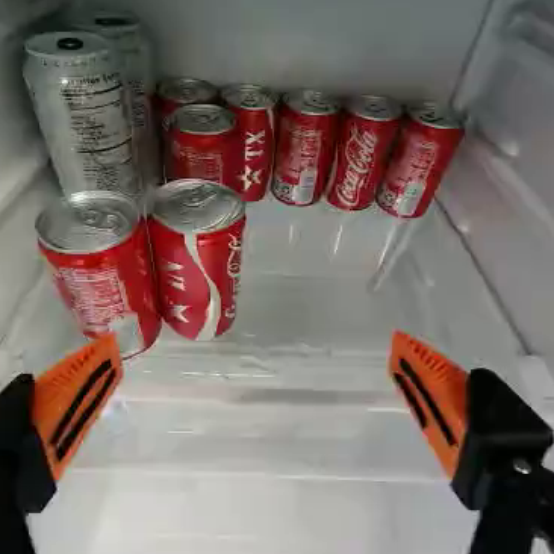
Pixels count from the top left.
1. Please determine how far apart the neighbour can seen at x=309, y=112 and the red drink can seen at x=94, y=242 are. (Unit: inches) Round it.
9 in.
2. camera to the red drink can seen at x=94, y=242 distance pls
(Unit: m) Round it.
0.19 m.
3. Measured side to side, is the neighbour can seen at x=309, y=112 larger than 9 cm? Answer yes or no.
No.
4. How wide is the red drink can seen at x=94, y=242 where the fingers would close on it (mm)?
52 mm.
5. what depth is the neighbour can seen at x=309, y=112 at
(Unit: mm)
321 mm.
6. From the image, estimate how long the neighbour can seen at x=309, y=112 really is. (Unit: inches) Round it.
4 in.
